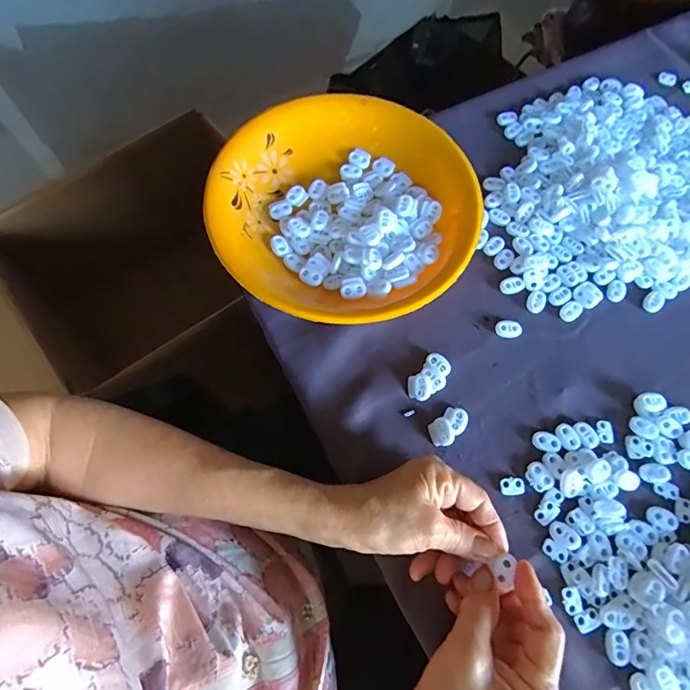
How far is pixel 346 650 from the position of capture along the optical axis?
0.583 meters

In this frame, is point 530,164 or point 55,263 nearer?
point 530,164

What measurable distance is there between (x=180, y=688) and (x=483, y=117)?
1.862 ft

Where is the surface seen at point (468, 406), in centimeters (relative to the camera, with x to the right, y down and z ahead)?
(10.4, 5.2, 38.2)

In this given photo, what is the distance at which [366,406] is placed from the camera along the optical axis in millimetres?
376

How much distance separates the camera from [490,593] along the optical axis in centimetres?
29.2

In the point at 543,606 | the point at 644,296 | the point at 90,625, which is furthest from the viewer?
the point at 644,296

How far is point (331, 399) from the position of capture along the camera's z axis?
379 millimetres

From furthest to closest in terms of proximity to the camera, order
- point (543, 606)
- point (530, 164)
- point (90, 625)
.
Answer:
point (530, 164) → point (543, 606) → point (90, 625)

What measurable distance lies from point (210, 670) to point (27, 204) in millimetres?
783

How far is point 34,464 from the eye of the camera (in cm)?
28.4

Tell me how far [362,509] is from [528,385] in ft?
0.635

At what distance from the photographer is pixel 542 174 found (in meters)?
0.467

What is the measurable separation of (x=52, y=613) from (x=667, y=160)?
2.038 ft

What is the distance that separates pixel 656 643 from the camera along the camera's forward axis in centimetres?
31.9

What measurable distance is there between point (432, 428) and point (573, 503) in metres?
0.121

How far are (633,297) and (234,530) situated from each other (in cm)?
40.8

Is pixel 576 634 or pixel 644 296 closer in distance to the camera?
pixel 576 634

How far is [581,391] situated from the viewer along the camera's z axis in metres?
0.392

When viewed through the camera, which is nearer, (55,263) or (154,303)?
(55,263)

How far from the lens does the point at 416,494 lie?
0.956 ft

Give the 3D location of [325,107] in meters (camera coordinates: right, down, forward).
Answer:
(-0.020, -0.241, 0.461)

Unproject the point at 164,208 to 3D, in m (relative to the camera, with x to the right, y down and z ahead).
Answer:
(-0.402, -0.305, 1.010)
